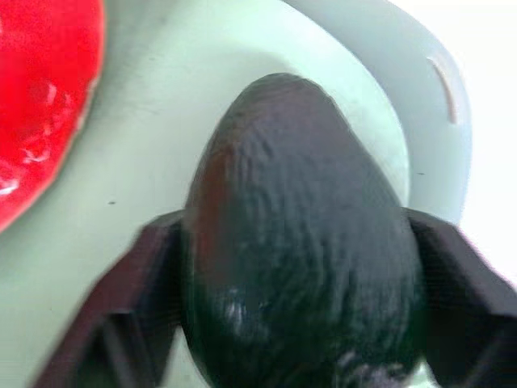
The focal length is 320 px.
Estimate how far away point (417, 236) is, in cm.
7.3
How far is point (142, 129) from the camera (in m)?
0.11
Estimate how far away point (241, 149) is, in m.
0.07
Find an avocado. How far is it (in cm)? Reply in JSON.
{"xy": [304, 291], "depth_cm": 5.7}
